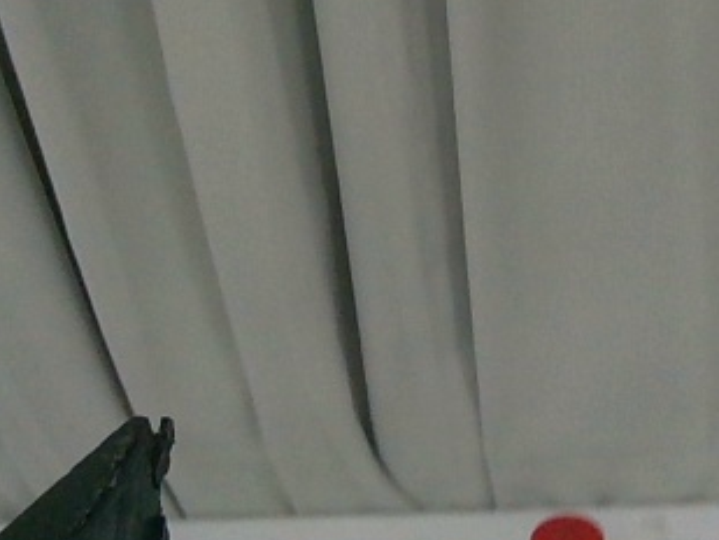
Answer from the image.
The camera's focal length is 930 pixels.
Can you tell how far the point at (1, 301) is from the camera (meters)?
I'd say 0.607 m.

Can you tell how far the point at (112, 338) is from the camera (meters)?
I'd say 0.598 m.

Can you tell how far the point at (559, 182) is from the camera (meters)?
I'd say 0.483 m.

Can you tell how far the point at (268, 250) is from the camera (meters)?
I'd say 0.532 m.

